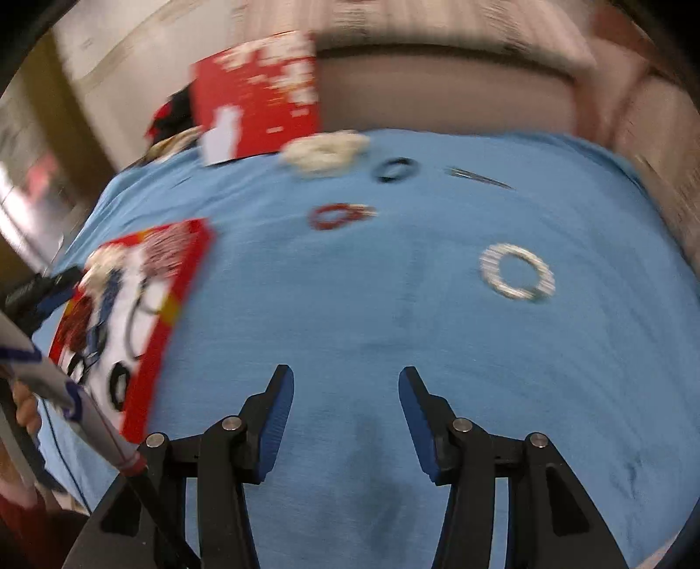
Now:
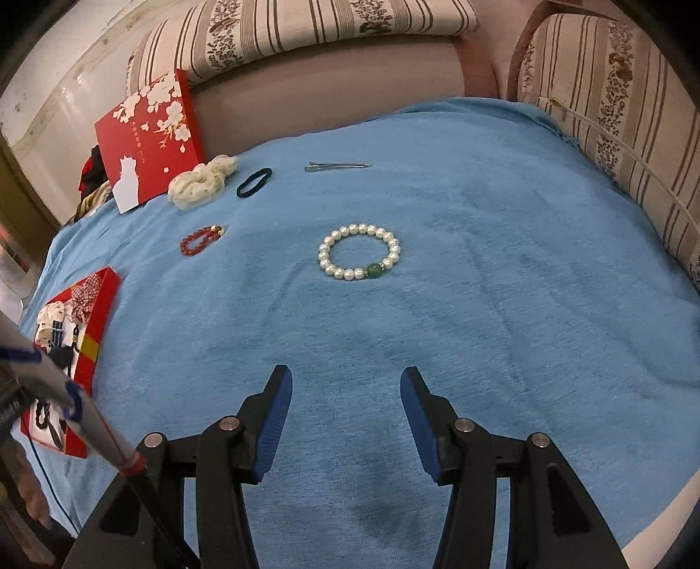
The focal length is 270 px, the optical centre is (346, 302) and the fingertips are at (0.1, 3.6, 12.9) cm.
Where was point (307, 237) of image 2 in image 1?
[466, 244]
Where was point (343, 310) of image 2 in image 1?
[509, 328]
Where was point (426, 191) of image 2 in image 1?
[563, 228]
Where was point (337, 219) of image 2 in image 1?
[491, 233]
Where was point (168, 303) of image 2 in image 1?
[291, 277]
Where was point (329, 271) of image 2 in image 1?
[491, 285]
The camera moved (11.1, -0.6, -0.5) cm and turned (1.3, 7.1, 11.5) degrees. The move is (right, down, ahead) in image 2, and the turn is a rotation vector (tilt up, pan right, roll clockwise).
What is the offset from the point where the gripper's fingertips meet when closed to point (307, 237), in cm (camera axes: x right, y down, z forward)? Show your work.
In image 1: (466, 244)
Lens distortion: too large to triangulate
Estimated depth ≈ 25.7 cm
Right of the camera ≈ -3.8 cm
Down from the camera ≈ -6.4 cm
From the fingertips = (right, down, depth) − fingertips = (-3.8, -6.4, 25.7) − (0.1, 3.6, 12.9) = (-3.9, -10.0, 12.8) cm
Is that point where the fingertips would close? no
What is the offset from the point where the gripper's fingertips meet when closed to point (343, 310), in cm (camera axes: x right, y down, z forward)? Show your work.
In image 1: (509, 328)
Lens distortion: too large to triangulate
Estimated depth ≈ 20.7 cm
Right of the camera = (x − centre x) × depth / focal length = (343 − 346) × 20.7 / 270 = -0.2 cm
Down from the camera = (y − centre y) × depth / focal length = (310 − 302) × 20.7 / 270 = 0.6 cm
From the fingertips = (right, down, depth) − fingertips = (-0.2, 0.6, 20.7) − (0.1, 3.6, 12.9) = (-0.3, -3.0, 7.8) cm
Is that point where the fingertips would close? no
